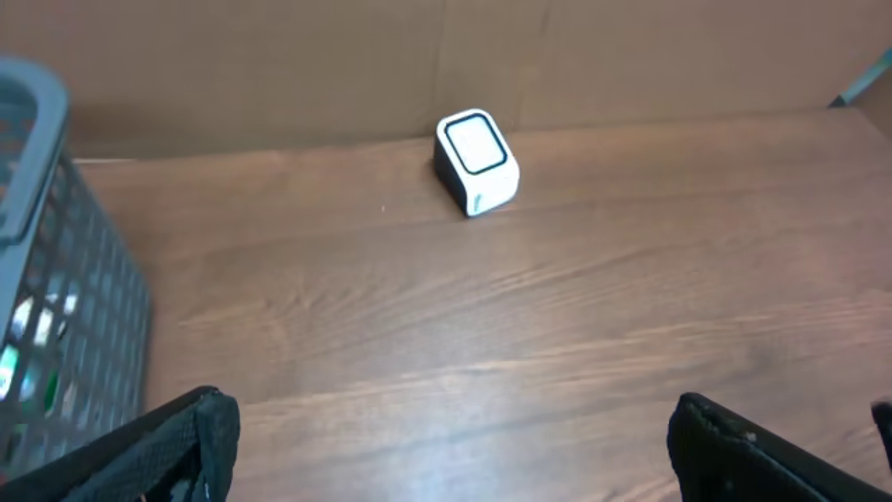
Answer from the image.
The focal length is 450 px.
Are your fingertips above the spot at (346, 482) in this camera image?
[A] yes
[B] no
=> A
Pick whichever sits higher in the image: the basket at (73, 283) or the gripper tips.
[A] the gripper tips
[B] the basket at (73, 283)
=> B
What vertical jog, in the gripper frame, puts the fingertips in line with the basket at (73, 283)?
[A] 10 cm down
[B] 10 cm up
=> A
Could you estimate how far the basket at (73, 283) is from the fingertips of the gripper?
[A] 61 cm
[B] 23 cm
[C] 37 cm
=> C
